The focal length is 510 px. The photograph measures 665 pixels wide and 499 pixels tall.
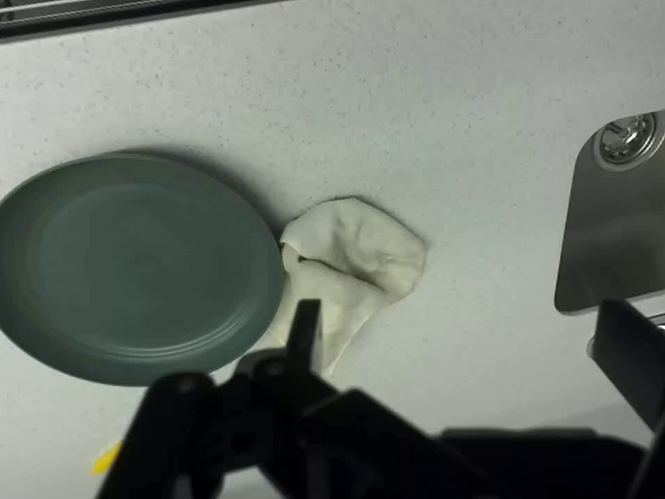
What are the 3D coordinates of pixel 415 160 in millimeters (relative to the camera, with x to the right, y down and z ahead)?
(79, -84, 478)

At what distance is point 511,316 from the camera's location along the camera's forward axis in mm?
621

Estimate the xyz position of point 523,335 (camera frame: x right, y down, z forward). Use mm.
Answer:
(246, 110, 643)

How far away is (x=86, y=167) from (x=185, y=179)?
75mm

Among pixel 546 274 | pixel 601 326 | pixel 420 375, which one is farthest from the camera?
pixel 420 375

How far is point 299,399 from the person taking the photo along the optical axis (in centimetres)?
10.4

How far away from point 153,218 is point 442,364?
39.4cm

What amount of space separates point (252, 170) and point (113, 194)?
118mm

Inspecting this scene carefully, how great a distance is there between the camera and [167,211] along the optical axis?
460 mm

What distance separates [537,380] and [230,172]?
517 mm

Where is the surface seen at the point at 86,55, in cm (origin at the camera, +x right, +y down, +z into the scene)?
(-18.0, -14.2, 38.4)

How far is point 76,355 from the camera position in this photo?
0.509m

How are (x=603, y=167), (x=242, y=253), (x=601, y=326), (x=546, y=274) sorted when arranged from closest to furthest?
(x=601, y=326) → (x=242, y=253) → (x=546, y=274) → (x=603, y=167)

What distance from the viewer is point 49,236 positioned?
17.81 inches

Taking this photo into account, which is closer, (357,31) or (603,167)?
(357,31)

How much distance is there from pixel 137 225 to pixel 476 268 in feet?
1.164

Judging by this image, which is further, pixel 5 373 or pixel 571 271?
pixel 571 271

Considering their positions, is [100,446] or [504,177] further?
[100,446]

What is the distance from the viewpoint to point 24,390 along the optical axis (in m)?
0.545

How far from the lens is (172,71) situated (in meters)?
0.400

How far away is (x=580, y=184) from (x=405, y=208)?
1.162ft

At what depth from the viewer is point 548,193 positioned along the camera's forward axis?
528 millimetres

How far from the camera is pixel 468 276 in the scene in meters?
0.571
